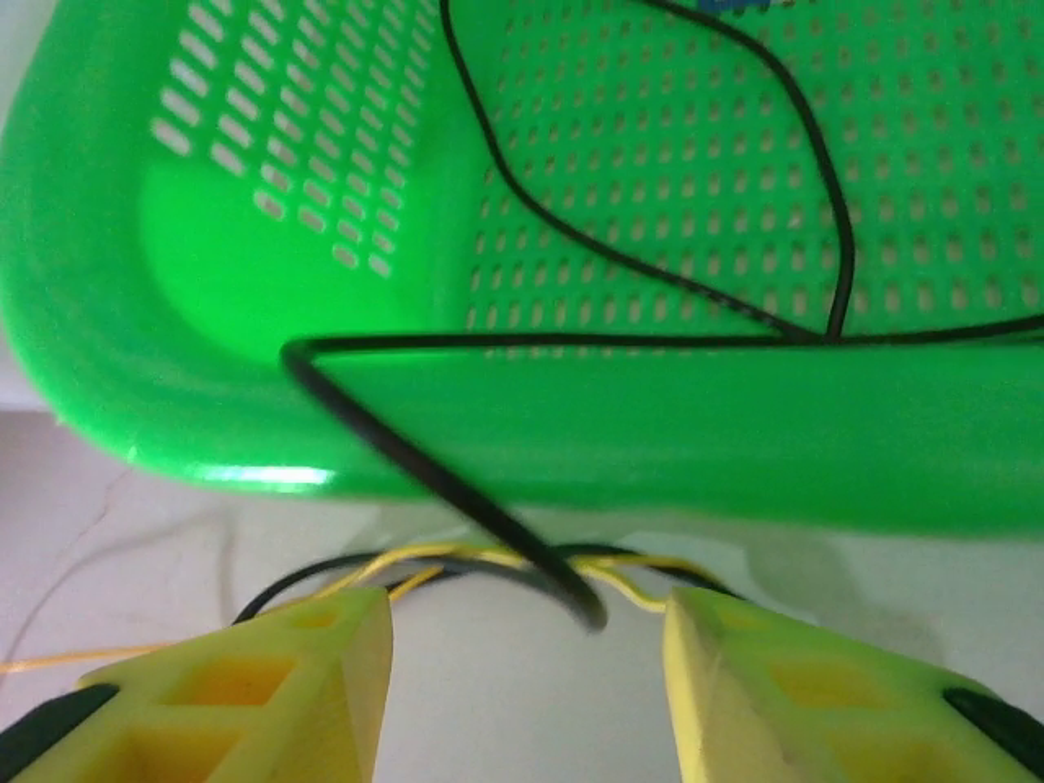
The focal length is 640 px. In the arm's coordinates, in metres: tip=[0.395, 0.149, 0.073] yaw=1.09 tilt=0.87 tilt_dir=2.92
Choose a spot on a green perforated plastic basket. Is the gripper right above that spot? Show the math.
Green perforated plastic basket: pixel (653, 424)
Going straight down, the gripper lands at: (601, 627)
Gap right in the image ≈ 0.024 m
Gap up in the image ≈ 0.017 m
Image right, in the arm's axes = (cos(yaw), sin(yaw)) = (cos(1.09), sin(1.09)) = (0.462, 0.887)
Image up, in the arm's axes = (-sin(yaw), cos(yaw)) = (-0.887, 0.462)
Move = gap right × image right + gap up × image up = 0.024 × (0.462, 0.887) + 0.017 × (-0.887, 0.462) = (-0.004, 0.029) m
Target = tip + move = (0.395, 0.149) + (-0.004, 0.029) = (0.391, 0.178) m
Length of the move = √((-0.004)² + 0.029²) = 0.029 m
Lined up (within 0.02 m)? 0.029 ≥ 0.02, so no
